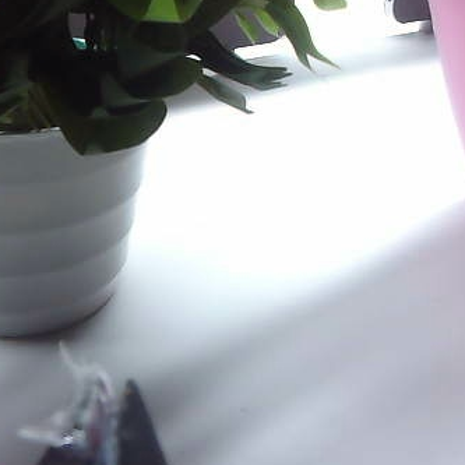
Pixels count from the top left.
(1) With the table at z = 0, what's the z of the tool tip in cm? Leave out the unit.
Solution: 17.3
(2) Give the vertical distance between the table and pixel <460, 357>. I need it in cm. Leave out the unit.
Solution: 0.0
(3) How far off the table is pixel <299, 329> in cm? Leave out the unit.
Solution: 0.0
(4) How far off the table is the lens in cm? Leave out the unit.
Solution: 24.8
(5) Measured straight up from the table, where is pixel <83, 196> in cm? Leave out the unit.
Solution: 9.4
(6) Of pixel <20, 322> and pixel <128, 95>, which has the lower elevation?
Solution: pixel <20, 322>
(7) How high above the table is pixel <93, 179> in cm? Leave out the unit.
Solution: 10.3
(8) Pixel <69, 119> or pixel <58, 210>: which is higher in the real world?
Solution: pixel <69, 119>
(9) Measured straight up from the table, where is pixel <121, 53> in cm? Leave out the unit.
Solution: 18.9
